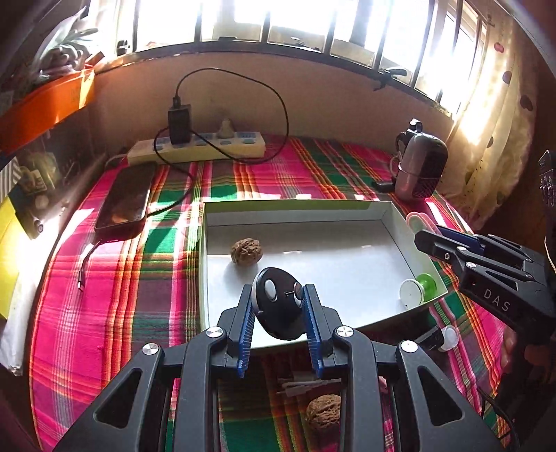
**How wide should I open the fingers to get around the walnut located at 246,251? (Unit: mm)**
roughly 29 mm

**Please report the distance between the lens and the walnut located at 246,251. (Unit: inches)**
roughly 7.4 in

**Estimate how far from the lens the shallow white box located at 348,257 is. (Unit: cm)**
roughly 23.1 cm

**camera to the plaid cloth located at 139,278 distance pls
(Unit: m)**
roughly 0.176 m

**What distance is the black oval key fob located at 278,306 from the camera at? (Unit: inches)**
roughly 4.1 in

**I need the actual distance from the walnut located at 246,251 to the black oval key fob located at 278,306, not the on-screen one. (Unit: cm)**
roughly 9.1 cm

